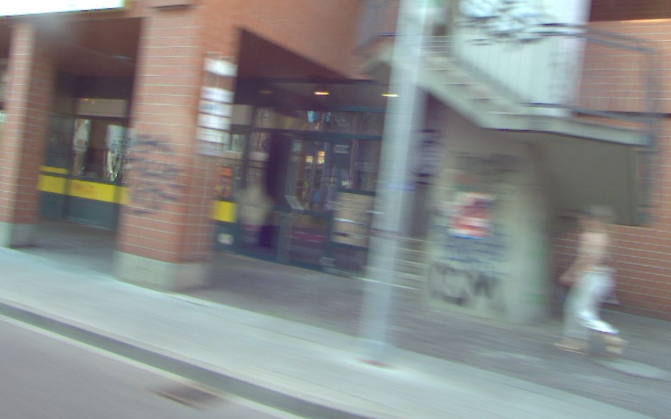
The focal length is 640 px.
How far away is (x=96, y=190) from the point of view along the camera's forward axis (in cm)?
1539

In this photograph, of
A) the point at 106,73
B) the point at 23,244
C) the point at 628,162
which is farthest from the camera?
the point at 106,73

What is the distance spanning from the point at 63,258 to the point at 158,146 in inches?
125

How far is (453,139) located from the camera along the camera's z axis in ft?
30.1

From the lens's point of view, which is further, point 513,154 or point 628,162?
point 513,154

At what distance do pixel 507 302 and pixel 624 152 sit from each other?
2.38m

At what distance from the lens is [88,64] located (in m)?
13.6

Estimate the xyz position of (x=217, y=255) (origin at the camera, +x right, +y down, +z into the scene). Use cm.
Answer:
(-238, 90, 1282)

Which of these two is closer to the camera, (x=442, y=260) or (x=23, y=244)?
(x=442, y=260)

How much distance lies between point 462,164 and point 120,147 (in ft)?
36.3

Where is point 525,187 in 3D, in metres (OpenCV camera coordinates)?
(2.57, -0.28, 8.64)

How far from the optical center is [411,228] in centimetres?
1161

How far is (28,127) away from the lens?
34.7ft

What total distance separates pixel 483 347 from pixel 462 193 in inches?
101

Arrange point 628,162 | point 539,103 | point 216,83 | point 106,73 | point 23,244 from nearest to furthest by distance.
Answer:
point 539,103 → point 628,162 → point 216,83 → point 23,244 → point 106,73

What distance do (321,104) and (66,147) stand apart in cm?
663

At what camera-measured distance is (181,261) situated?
841 centimetres

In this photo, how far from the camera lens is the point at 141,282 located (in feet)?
27.8

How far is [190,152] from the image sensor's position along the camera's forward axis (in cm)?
833

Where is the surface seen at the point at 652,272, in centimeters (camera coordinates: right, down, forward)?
(564, 108, 1142)

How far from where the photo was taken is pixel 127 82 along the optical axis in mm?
14985

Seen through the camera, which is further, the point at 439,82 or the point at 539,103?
the point at 439,82

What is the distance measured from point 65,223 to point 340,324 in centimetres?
1010
